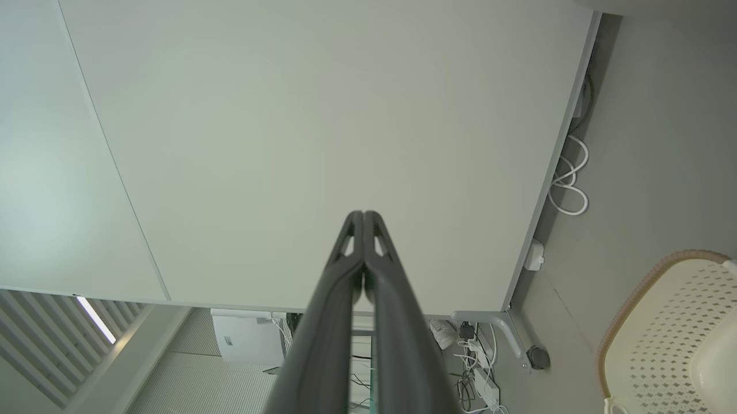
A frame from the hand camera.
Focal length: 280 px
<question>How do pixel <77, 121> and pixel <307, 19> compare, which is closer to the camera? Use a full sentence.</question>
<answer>Looking at pixel <77, 121> and pixel <307, 19>, the camera sits closer to pixel <307, 19>.</answer>
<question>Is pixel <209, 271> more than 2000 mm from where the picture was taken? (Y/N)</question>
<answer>N</answer>
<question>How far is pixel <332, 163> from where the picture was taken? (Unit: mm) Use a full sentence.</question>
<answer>Pixel <332, 163> sits 730 mm from the camera.</answer>
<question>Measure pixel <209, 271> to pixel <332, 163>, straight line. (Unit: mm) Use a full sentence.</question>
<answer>The direct distance between pixel <209, 271> and pixel <332, 163> works out to 579 mm.</answer>
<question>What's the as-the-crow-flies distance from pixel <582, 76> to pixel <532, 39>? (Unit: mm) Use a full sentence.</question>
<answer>Measured point to point, pixel <582, 76> and pixel <532, 39> are 148 mm apart.</answer>
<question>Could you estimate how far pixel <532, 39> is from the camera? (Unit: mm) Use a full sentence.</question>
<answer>Pixel <532, 39> lies at roughly 578 mm from the camera.</answer>
